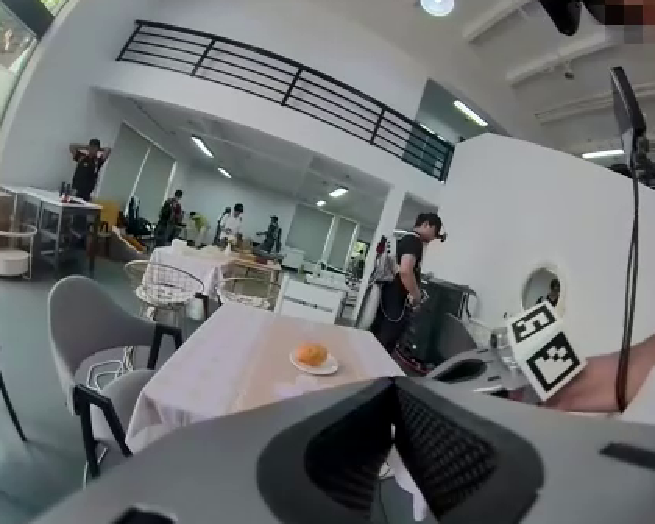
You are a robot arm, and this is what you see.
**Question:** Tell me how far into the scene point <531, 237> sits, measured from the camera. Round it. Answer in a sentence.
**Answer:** Point <531, 237> sits about 203cm away.

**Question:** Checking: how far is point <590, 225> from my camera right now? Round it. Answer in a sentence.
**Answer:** The camera is 139cm from point <590, 225>.

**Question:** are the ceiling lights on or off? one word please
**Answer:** on

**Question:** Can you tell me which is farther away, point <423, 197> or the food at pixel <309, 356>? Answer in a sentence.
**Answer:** Point <423, 197> is farther.

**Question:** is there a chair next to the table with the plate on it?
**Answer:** yes, there's a grey chair beside it.

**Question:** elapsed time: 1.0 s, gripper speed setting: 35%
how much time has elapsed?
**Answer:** 1.0 s

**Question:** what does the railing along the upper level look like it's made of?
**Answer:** it looks like it's made of black metal.

